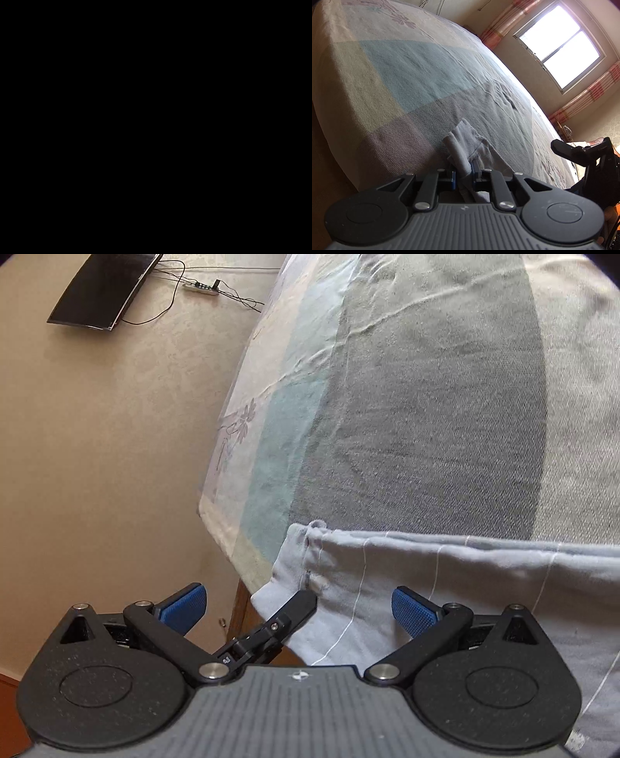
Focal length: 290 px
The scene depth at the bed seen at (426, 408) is 16.2 cm.
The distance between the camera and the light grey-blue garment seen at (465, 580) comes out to 11.6 cm.
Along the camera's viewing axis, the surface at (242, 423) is 59.7 cm out.
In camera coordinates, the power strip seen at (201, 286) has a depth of 114.3 cm.
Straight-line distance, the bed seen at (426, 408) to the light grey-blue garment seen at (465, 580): 10.9 cm.
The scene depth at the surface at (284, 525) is 31.6 cm.
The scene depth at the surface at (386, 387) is 19.9 cm.
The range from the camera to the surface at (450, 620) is 7.7 cm.
